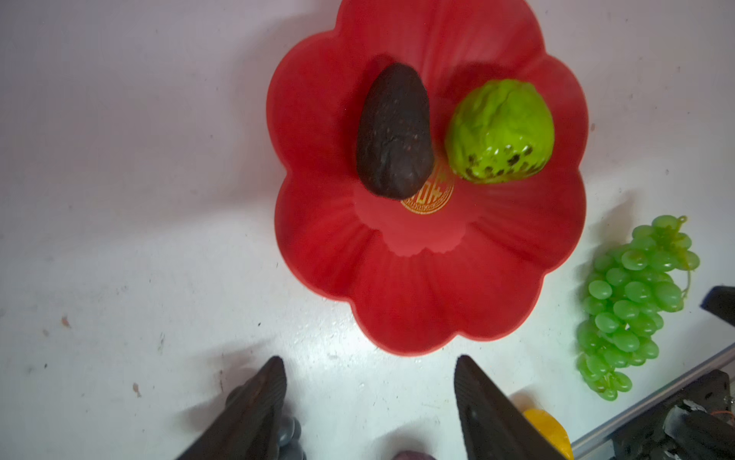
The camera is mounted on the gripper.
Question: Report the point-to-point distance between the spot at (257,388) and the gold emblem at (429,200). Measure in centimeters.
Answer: 19.2 cm

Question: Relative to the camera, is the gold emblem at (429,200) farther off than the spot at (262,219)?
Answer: Yep

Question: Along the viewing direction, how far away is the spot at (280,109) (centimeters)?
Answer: 15.5 cm

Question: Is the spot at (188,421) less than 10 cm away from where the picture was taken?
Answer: Nope

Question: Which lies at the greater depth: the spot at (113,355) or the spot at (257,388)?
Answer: The spot at (113,355)

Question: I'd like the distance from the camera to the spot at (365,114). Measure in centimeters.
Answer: 17.7 cm

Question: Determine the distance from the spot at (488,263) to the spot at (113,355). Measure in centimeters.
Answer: 29.9 cm

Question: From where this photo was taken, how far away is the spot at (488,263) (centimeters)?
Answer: 23.2 cm

